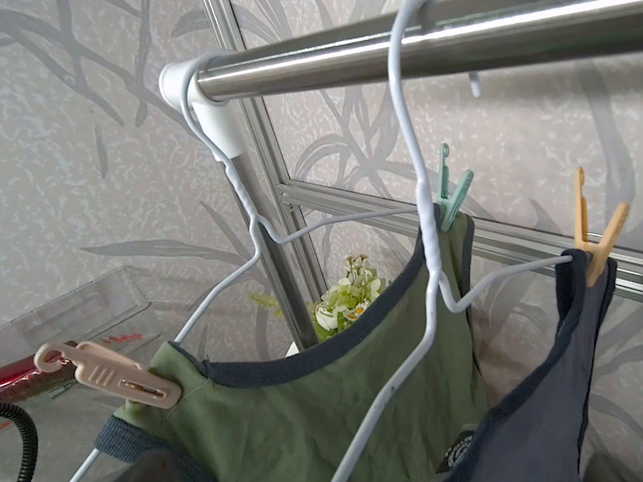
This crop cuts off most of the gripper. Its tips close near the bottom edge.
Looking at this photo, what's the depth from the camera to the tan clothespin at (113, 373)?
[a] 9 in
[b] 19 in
a
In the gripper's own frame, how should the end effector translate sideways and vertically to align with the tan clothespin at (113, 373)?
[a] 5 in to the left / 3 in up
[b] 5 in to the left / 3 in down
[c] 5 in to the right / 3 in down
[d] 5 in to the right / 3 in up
b
